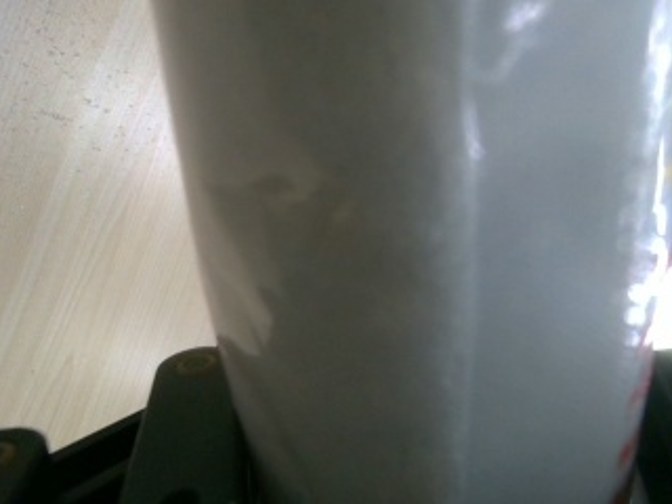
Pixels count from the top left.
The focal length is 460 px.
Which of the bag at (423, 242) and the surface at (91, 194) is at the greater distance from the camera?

The surface at (91, 194).

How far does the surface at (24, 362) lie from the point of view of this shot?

27.0 centimeters.

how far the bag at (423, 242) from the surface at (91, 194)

26.2 centimeters.

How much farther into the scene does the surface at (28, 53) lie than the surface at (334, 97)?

13.9 centimeters.

